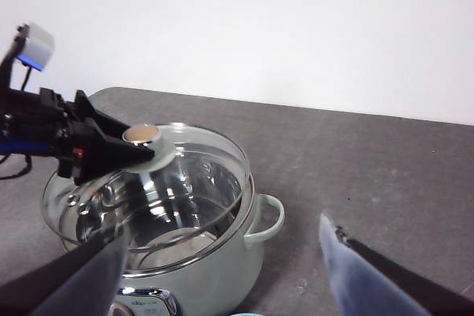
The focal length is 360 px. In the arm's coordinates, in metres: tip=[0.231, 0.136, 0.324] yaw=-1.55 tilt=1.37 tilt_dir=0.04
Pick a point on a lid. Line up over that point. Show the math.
Lid: at (174, 197)
Spot straight below the gripper: below the image
Error right in the image ≈ -0.092 m
Error up in the image ≈ 0.311 m
Image right, in the arm's axes = (cos(yaw), sin(yaw)) = (cos(-1.55), sin(-1.55)) = (0.021, -1.000)
Image up, in the arm's axes = (-sin(yaw), cos(yaw)) = (1.000, 0.021)
Move = error right * image right + error up * image up = -0.092 * (0.021, -1.000) + 0.311 * (1.000, 0.021) = (0.309, 0.099) m
New position = tip + move = (0.231, 0.136) + (0.309, 0.099) = (0.540, 0.235) m
Length of the move = sqrt(0.309^2 + 0.099^2) = 0.324 m
Lined up already (within 0.02 m)? 0.324 >= 0.02, so no
